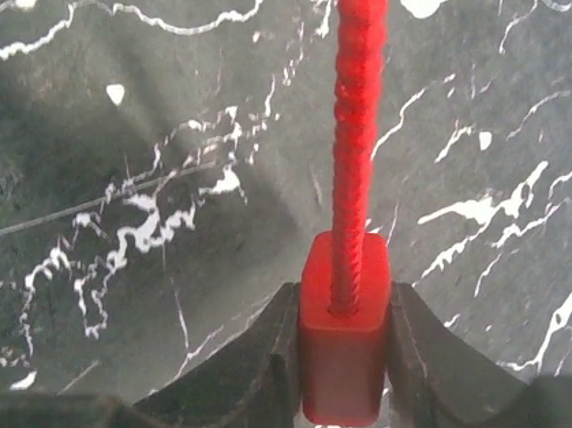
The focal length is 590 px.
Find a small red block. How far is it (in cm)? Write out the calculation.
Pixel: (340, 340)
Opposite edges: (298, 326), (385, 331)
Size in the image = √((385 - 298)² + (331 - 326)²) = 87 px
True size ≈ 1.7 cm
Distance from the camera = focal length × true size / size in the image = 590 × 1.7 / 87 = 11.5 cm
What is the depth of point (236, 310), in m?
0.17
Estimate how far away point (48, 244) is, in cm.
14.3
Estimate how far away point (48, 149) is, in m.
0.14
